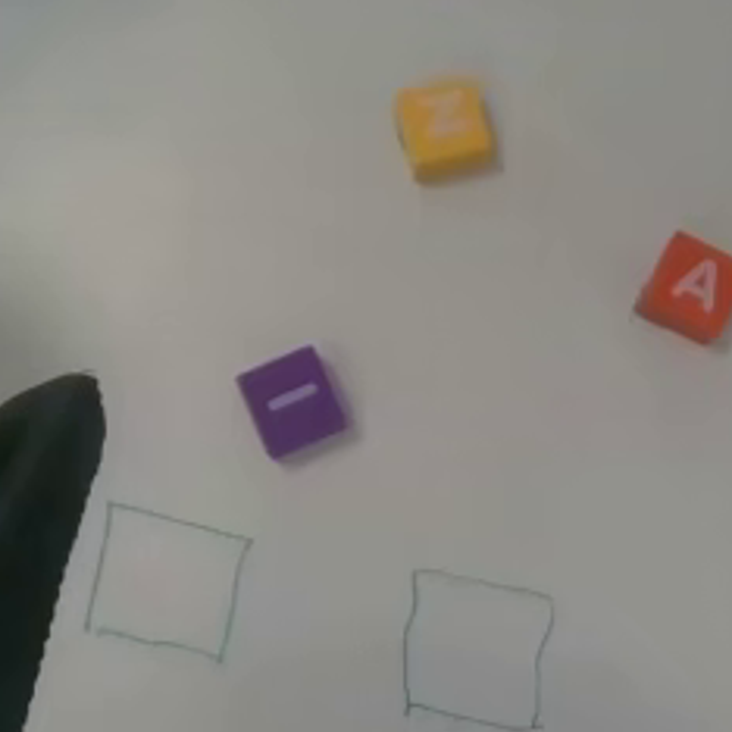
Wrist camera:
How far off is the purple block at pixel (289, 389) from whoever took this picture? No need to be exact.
35 cm.
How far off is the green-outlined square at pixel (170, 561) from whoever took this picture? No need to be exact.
36 cm.
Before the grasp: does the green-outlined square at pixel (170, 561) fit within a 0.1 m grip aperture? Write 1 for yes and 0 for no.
1
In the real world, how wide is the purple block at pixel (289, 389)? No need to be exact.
3 cm.
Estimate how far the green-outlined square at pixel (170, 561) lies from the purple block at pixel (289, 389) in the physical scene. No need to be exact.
7 cm.
